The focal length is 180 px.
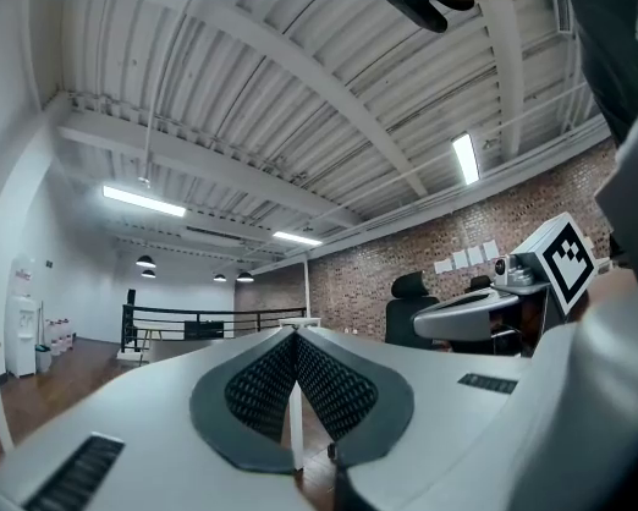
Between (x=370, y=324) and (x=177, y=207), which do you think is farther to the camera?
(x=370, y=324)

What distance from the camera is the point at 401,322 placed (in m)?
1.27

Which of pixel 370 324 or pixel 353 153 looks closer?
pixel 353 153

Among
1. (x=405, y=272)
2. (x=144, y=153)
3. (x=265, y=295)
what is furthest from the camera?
(x=265, y=295)

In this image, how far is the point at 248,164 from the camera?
232.1 centimetres

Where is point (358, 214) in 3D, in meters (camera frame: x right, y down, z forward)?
(0.964, -0.968, 4.334)

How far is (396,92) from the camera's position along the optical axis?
1472mm

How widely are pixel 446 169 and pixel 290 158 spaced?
8.763 ft

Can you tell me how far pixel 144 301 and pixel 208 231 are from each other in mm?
3371

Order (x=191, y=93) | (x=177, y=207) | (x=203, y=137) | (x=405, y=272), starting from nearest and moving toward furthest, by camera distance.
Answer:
(x=191, y=93) < (x=203, y=137) < (x=177, y=207) < (x=405, y=272)

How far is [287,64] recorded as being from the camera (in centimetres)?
92.0

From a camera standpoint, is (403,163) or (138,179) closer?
(138,179)

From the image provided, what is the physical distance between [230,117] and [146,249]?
18.335ft

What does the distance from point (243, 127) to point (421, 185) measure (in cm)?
282.7

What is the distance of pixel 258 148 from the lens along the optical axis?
206.4cm

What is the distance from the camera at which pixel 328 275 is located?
202.34 inches

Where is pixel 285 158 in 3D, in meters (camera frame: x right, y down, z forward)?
(-0.450, -1.352, 2.316)

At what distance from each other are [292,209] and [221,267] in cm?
394.3

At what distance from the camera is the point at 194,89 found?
1.12 m

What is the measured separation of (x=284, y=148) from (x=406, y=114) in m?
1.59

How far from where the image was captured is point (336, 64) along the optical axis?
45.66 inches

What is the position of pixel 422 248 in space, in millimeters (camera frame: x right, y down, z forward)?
(2119, -102, 3598)

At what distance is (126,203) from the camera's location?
2306 millimetres
